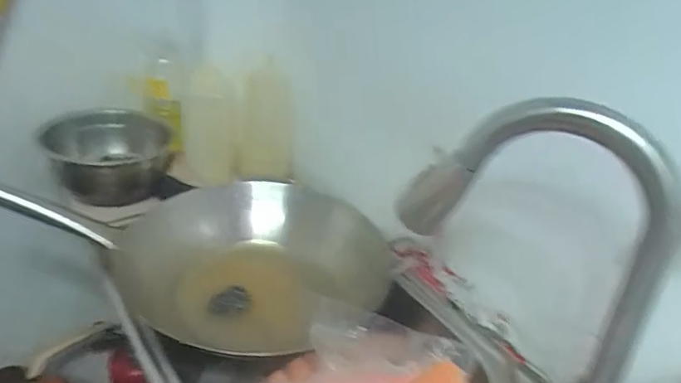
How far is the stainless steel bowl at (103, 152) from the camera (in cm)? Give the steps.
Edges: (36, 137), (171, 137)
Physical size ≈ 22.8 cm
Apparent size = 171 - 36 = 135 px
Focal length ≈ 510 px
Distance from the camera = focal length · physical size / apparent size = 510 · 22.8 / 135 = 86.1 cm
